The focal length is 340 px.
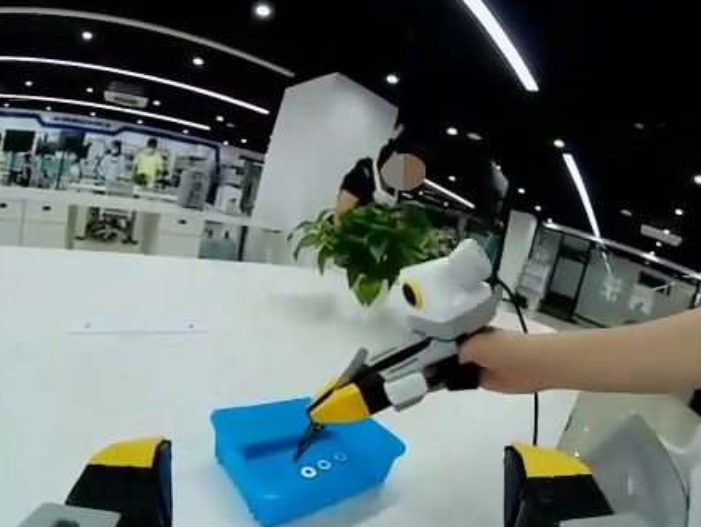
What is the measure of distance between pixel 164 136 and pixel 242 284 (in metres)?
5.34

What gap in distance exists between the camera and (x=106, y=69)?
3282 millimetres

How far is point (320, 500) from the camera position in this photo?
0.24 m

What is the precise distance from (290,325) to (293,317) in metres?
0.06

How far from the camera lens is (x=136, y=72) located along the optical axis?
3566 millimetres

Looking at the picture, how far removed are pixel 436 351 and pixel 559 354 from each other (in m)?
0.11

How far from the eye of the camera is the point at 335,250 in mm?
842

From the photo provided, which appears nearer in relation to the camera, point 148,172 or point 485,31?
point 485,31

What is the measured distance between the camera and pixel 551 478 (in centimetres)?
7.0

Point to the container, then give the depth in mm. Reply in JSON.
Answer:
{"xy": [277, 494], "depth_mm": 208}

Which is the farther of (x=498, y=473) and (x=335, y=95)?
(x=335, y=95)

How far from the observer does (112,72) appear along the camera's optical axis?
3.63m

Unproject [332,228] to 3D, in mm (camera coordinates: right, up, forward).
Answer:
(-47, 90, 860)

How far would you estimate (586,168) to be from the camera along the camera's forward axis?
357.8 cm

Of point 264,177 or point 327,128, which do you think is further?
point 264,177

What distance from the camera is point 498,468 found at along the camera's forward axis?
0.36 metres

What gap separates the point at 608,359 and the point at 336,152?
129.84 inches

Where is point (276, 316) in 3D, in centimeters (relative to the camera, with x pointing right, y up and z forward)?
(-17.1, -12.1, 75.9)
